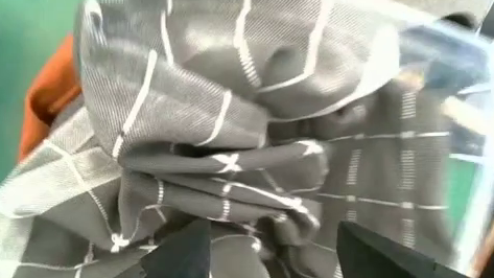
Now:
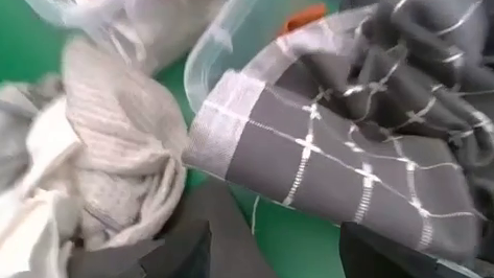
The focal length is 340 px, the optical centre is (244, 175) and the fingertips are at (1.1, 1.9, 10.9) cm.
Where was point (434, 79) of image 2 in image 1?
[223, 179]
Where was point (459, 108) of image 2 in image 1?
[261, 198]
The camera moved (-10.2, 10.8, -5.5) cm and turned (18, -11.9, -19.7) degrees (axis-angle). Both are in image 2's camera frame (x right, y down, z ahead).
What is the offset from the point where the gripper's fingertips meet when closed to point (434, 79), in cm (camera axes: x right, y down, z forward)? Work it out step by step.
Match in image 1: (223, 179)
Lens distortion: small
Corrected for the turn = (223, 179) rotated by (-18, 11.9, 19.7) degrees = (275, 293)
Parallax in y = 293 − 79 = 214 px
Pixels from centre = 293 − 175 = 118 px
Depth = (focal length × move down − pixels from centre × move ahead) / parallax = (340 × 10.8 − 118 × (-5.5)) / 214 = (3672 − (-649)) / 214 = 4321 / 214 = 20.2 cm
Right of the camera ≈ 11.5 cm
Down from the camera ≈ -5.8 cm
Offset = (right, down, depth) − fingertips = (11.5, -5.8, 20.2) − (1.1, 1.9, 10.9) = (10.4, -7.7, 9.3) cm
Is that point where the fingertips would close? no
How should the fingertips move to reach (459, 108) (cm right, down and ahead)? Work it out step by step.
Match in image 1: (261, 198)
Lens distortion: small
Corrected for the turn = (261, 198) rotated by (-18, 11.9, 19.7) degrees = (307, 330)
Parallax in y = 330 − 108 = 222 px
Pixels from centre = 330 − 175 = 155 px
Depth = (focal length × move down − pixels from centre × move ahead) / parallax = (340 × 10.8 − 155 × (-5.5)) / 222 = (3672 − (-852.5)) / 222 = 4524.5 / 222 = 20.4 cm
Right of the camera ≈ 13.1 cm
Down from the camera ≈ -4.1 cm
Offset = (right, down, depth) − fingertips = (13.1, -4.1, 20.4) − (1.1, 1.9, 10.9) = (12.0, -6.0, 9.5) cm
Is that point where the fingertips would close? no
